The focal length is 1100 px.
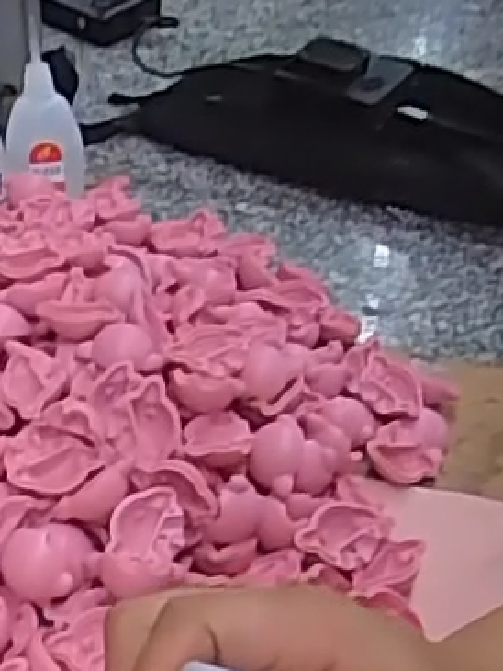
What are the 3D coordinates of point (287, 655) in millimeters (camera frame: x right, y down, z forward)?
(9, 77, 262)

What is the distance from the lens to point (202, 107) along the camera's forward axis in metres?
0.719

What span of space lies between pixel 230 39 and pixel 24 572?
519 millimetres

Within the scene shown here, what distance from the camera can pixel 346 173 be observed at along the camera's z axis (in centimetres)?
69.9

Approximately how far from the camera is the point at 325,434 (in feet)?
1.528

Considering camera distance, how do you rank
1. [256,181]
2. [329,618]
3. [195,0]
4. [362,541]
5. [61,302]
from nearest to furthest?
1. [329,618]
2. [362,541]
3. [61,302]
4. [256,181]
5. [195,0]

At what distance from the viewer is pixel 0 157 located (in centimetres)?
63.2

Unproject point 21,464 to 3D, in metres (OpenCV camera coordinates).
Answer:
(-0.092, 0.051, 0.430)

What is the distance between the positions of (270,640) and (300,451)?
19.9 centimetres

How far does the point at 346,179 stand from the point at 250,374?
26.4cm

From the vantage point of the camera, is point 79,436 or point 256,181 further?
point 256,181

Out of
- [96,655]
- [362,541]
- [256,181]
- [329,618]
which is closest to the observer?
[329,618]

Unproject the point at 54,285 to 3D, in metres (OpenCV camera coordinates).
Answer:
(-0.090, -0.022, 0.498)

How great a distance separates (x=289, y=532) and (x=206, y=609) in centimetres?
18.2

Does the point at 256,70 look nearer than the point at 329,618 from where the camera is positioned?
No

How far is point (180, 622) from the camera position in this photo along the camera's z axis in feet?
0.847

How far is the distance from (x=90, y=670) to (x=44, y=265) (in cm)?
20.2

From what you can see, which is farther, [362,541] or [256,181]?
[256,181]

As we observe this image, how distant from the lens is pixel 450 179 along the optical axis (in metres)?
0.697

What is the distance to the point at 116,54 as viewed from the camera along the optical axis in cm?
79.1

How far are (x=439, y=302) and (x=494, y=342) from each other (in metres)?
0.039

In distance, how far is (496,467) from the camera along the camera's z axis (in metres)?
0.511

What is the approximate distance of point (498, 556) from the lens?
1.591 feet
